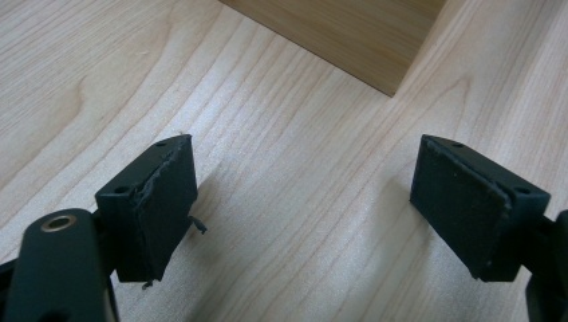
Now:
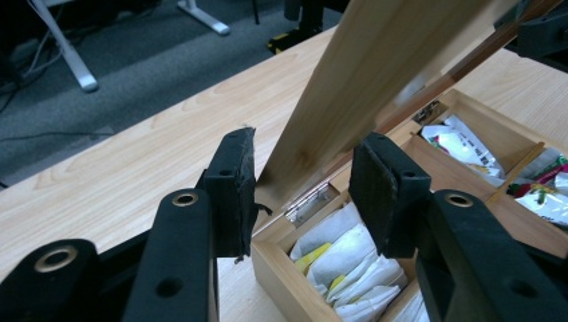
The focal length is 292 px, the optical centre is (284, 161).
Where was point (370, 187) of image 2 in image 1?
on the gripper
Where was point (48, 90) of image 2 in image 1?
out of view
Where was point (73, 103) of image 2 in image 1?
out of view
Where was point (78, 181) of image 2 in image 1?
out of view
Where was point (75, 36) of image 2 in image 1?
out of view
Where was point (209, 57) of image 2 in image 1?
out of view
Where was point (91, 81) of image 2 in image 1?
out of view
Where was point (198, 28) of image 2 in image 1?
out of view
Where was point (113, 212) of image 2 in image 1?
out of view
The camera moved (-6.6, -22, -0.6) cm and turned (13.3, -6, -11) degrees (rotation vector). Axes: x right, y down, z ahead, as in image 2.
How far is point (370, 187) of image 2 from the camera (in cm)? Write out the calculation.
Same point in image 1: it moves with the camera, so can't triangulate
Depth: about 9.3 cm
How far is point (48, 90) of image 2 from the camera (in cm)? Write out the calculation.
Same point in image 1: out of view, so can't triangulate
Depth: about 138.3 cm
